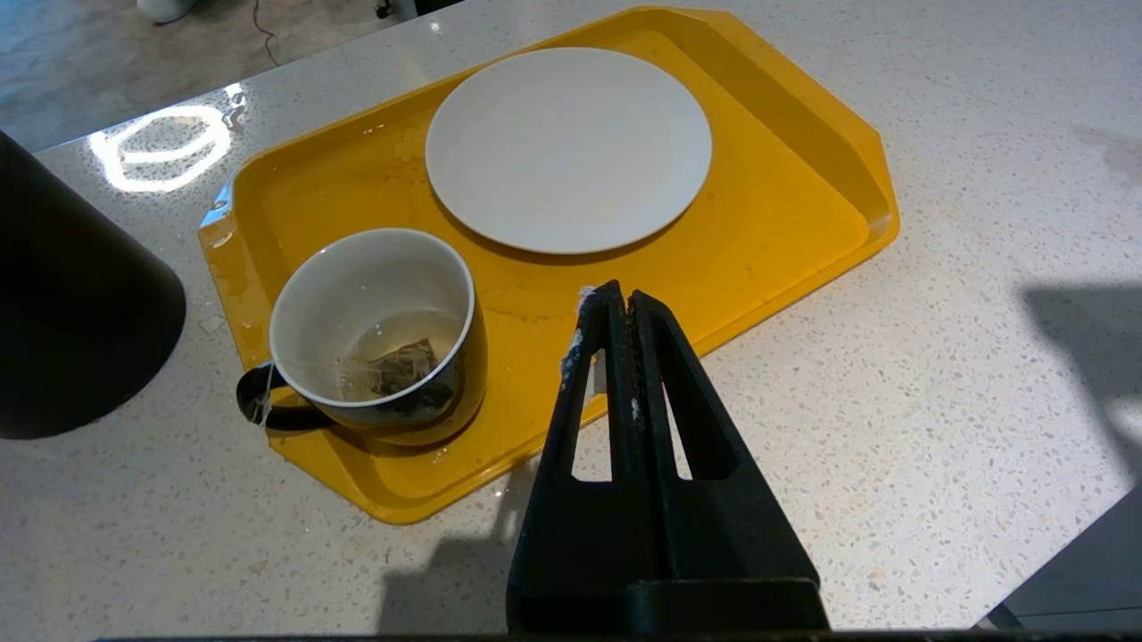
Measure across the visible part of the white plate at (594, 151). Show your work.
Physical size ≈ 20.1 cm
Edges: (426, 151), (711, 151)
Size in pixels = 711 - 426 = 285 px
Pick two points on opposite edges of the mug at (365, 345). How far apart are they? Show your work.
Physical size ≈ 9.5 cm
Edges: (355, 430), (381, 228)
Size in pixels = √((381 - 355)² + (430 - 228)²) = 204 px
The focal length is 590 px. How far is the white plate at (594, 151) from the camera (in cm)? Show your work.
Depth = focal length × physical size / size in pixels = 590 × 20.1 / 285 = 41.6 cm
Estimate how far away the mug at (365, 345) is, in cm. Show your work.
Depth = focal length × physical size / size in pixels = 590 × 9.5 / 204 = 27.5 cm
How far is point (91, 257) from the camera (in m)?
0.308
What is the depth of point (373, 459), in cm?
31.7
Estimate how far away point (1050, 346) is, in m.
0.353
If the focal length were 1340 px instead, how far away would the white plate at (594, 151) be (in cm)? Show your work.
Depth = focal length × physical size / size in pixels = 1340 × 20.1 / 285 = 94.5 cm
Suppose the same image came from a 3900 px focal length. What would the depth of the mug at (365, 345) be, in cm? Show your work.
Depth = focal length × physical size / size in pixels = 3900 × 9.5 / 204 = 181.6 cm
